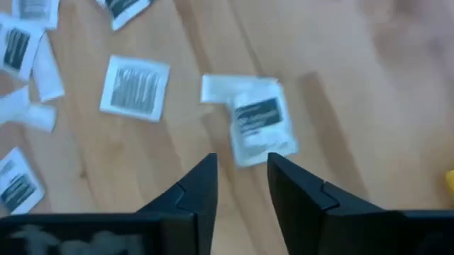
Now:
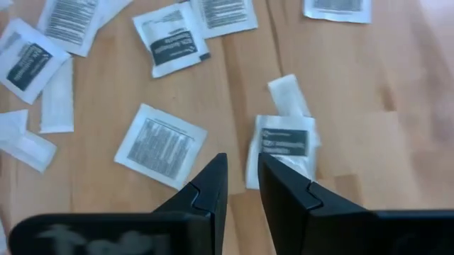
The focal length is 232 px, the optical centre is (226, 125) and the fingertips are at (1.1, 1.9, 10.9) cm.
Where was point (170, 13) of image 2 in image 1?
out of view
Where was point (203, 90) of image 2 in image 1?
[158, 30]
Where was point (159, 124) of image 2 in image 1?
[128, 69]
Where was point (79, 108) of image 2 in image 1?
[64, 73]
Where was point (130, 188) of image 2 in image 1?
[120, 130]
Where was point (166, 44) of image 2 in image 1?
out of view
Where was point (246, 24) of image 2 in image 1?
out of view
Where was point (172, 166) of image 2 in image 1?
[147, 102]
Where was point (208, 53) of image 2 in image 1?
out of view
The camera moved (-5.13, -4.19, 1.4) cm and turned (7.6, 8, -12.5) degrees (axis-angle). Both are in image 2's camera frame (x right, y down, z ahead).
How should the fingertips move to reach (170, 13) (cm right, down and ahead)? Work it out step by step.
Match in image 1: out of view, so can't triangulate
Depth by eye ≈ 19.4 cm
Right of the camera = (x − centre x) × depth ÷ focal length = (170 − 226) × 19.4 ÷ 232 = -4.7 cm
Down from the camera = (y − centre y) × depth ÷ focal length = (13 − 125) × 19.4 ÷ 232 = -9.4 cm
From the fingertips = (right, down, depth) − fingertips = (-4.7, -9.4, 19.4) − (1.1, 1.9, 10.9) = (-5.8, -11.3, 8.5) cm
Would the fingertips close on that exact spot? no
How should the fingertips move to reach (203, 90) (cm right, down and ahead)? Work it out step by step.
Match in image 1: (158, 30)
Lens distortion: small
Without the rotation = (158, 30) rotated by (-7.6, -8, 12.5) degrees = (145, 45)
Shift in x = 145 − 203 = -58 px
Pixels from centre = 145 − 226 = -81 px
Depth = (focal length × move right − pixels from centre × move ahead) ÷ shift = (232 × (-5.13) − (-81) × 1.4) ÷ (-58) = (-1190.16 − (-113.4)) ÷ (-58) = -1076.76 ÷ (-58) = 18.6 cm
Right of the camera = (x − centre x) × depth ÷ focal length = (203 − 226) × 18.6 ÷ 232 = -1.8 cm
Down from the camera = (y − centre y) × depth ÷ focal length = (90 − 125) × 18.6 ÷ 232 = -2.8 cm
From the fingertips = (right, down, depth) − fingertips = (-1.8, -2.8, 18.6) − (1.1, 1.9, 10.9) = (-2.9, -4.7, 7.7) cm
Would the fingertips close on that exact spot? no
